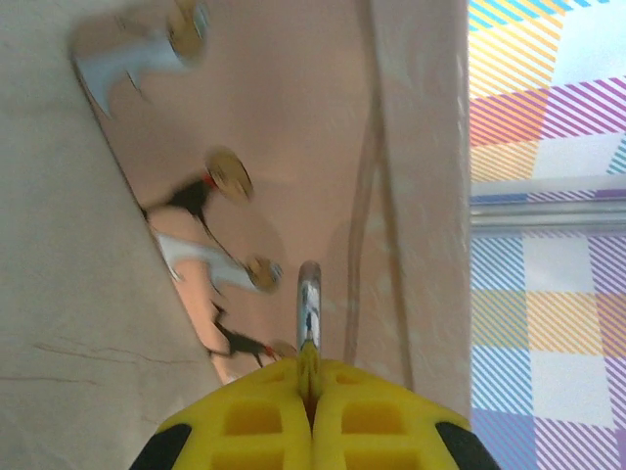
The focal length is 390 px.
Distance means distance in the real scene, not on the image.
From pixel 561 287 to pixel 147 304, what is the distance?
625 millimetres

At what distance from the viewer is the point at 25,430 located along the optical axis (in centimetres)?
7.9

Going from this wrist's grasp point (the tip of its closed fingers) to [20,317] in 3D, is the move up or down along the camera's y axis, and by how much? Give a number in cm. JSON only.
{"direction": "up", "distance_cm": 1.8}

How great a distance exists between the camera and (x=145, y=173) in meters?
0.10

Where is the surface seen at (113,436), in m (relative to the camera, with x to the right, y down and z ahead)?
(-0.050, 0.052, 0.098)

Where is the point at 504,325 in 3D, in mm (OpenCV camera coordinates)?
(295, 134, 571)

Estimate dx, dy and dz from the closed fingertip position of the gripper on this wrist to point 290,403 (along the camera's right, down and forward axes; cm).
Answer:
(-0.4, -0.5, -2.4)

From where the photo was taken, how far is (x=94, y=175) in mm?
94

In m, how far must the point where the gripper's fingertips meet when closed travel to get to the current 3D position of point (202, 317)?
0.05

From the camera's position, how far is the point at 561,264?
1.896ft

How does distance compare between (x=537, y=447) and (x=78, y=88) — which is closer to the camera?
(x=78, y=88)

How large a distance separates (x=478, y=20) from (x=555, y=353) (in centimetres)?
44.9

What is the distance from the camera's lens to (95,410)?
0.307 feet

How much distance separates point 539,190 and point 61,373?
0.64 m

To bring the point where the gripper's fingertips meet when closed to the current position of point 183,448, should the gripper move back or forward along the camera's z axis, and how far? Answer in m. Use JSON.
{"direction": "back", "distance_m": 0.037}

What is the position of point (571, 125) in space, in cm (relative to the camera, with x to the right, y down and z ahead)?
(31.3, -13.1, 44.9)

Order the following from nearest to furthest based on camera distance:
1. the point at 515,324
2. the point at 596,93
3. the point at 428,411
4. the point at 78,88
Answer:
the point at 428,411
the point at 78,88
the point at 596,93
the point at 515,324

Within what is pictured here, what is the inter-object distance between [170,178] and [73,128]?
24mm

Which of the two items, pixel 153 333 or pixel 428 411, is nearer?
pixel 428 411

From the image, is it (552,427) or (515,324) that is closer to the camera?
(552,427)

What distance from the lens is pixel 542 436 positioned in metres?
0.50

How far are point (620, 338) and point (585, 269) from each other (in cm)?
10.2

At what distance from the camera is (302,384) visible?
75 millimetres

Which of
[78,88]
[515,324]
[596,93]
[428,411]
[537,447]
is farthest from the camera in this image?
[515,324]

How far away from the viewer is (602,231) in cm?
57.5

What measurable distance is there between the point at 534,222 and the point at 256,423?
0.65m

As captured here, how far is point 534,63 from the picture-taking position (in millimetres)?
383
